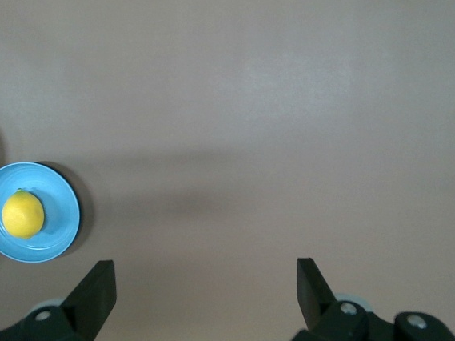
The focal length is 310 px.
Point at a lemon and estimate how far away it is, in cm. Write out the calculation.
Pixel: (23, 215)
Edges: (7, 199), (39, 231)
Size in pixels = sqrt((39 - 7)^2 + (231 - 199)^2) = 45 px
Physical size: about 8.0 cm
Distance = focal length * physical size / size in pixels = 310 * 8.0 / 45 = 55.1 cm
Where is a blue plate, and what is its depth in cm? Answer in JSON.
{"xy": [59, 197], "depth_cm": 60.2}
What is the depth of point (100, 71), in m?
0.584
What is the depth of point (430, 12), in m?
0.548
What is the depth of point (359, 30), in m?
0.557
